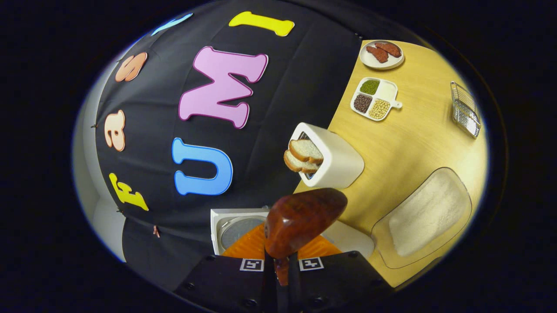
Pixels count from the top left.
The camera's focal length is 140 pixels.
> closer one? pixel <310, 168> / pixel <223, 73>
pixel <310, 168>
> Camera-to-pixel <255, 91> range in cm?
47.0
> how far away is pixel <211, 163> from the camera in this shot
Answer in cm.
55.7
